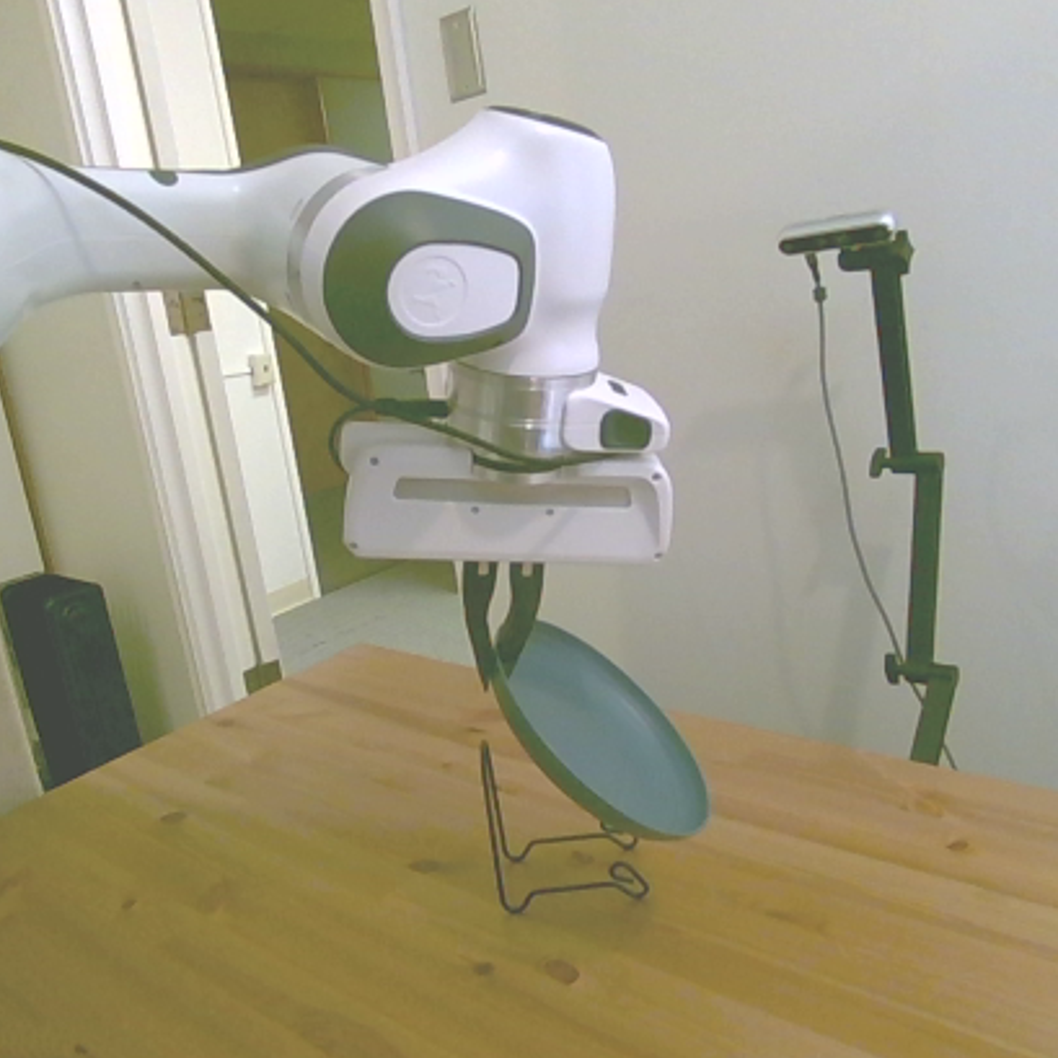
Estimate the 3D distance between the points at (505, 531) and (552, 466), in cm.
5.1
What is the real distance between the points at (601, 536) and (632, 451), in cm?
6.3
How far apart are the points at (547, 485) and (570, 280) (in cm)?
12.8
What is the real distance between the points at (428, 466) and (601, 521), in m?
0.110
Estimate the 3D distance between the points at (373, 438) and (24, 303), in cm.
20.2
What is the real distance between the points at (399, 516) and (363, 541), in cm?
2.7
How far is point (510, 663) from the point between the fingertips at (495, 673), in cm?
2.1
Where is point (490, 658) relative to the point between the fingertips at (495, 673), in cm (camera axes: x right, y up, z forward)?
-0.3, 1.3, -1.8
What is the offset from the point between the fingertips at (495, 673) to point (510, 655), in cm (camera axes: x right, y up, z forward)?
1.0, 1.4, -1.8
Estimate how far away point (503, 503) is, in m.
0.609
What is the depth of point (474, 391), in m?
0.564
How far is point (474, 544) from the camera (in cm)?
61.8
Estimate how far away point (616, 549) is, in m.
0.628
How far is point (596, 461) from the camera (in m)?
0.591
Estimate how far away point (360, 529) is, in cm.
60.7
